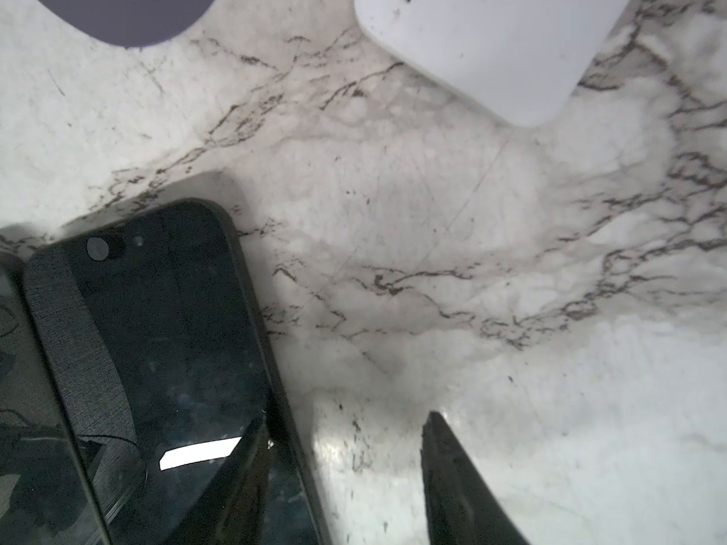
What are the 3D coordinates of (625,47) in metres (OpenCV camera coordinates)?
(0.075, -0.061, 0.097)

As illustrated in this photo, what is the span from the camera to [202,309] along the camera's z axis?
0.311 ft

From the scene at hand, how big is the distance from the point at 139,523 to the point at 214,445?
39 mm

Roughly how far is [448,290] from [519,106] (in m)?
0.053

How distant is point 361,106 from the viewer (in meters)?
0.098

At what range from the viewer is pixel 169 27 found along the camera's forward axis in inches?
3.69

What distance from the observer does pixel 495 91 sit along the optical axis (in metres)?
0.093

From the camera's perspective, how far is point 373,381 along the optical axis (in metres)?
0.109

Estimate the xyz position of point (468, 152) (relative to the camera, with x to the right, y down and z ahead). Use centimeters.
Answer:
(3.2, -3.5, 10.1)

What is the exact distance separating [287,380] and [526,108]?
106 mm

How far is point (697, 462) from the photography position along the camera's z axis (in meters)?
0.114

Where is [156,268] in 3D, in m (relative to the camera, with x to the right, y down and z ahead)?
(-0.064, -0.001, 0.093)

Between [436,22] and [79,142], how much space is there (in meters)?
0.119

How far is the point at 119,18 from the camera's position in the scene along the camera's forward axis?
93 millimetres

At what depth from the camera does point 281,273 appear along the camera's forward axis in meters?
0.104

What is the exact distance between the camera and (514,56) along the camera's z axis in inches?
3.61

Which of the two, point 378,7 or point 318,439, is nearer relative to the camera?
point 378,7

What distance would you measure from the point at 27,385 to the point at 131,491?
1.87 inches

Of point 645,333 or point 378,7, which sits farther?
point 645,333
